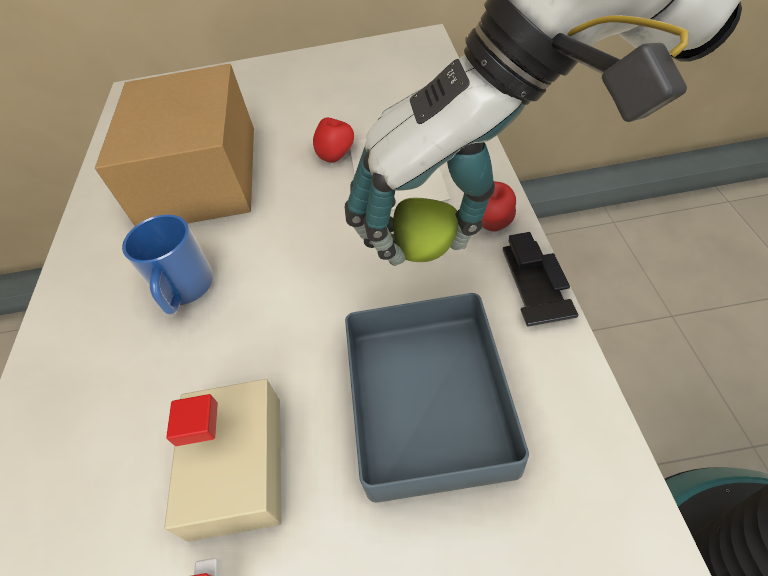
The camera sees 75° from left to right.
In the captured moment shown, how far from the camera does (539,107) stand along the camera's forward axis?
156.7 cm

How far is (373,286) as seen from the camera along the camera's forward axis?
0.637 meters

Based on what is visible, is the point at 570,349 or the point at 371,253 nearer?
the point at 570,349

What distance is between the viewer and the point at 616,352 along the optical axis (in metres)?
1.424

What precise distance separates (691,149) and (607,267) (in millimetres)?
596

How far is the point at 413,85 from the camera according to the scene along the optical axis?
918mm

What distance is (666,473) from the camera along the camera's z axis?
1.212 meters

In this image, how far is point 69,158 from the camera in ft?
4.837

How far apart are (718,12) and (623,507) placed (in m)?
0.389

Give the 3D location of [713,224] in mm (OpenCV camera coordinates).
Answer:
(1095, -211, 1675)

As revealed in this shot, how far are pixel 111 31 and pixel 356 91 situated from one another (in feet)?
2.409

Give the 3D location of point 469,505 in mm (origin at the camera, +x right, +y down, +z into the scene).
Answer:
(79, 200, 464)

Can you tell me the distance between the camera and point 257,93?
3.151 ft

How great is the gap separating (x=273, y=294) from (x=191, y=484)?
258 mm

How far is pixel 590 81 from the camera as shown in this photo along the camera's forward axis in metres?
1.522

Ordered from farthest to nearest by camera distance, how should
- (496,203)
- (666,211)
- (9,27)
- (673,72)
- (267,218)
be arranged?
(666,211)
(9,27)
(267,218)
(496,203)
(673,72)

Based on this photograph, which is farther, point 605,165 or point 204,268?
point 605,165

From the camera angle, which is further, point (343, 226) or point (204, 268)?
point (343, 226)

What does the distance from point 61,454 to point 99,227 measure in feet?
1.192

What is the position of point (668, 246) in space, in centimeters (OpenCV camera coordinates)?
(92.5, -13.5, 163.8)

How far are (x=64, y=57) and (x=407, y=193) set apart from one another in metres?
1.078

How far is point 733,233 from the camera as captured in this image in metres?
1.642

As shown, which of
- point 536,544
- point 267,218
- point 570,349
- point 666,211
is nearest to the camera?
point 536,544
